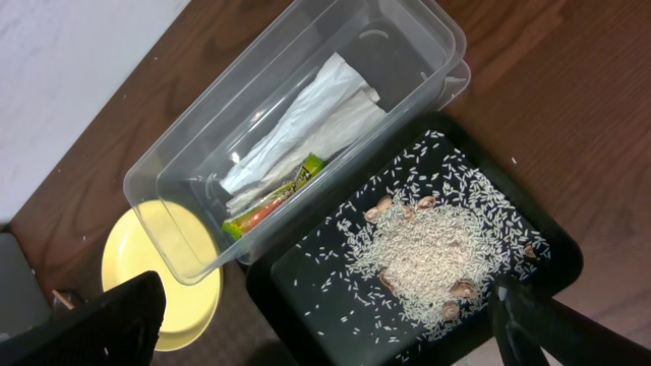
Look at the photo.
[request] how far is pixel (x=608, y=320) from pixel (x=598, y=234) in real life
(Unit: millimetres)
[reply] Close to 74 millimetres.
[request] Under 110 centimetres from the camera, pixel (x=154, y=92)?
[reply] Yes.
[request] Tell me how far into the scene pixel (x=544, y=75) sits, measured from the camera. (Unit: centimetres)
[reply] I'd estimate 30.3 centimetres.
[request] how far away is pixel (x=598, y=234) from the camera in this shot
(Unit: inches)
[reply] It's 11.2 inches away.
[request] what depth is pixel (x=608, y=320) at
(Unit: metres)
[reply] Its depth is about 0.282 metres.
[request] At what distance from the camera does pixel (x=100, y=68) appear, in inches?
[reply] About 16.9 inches from the camera.
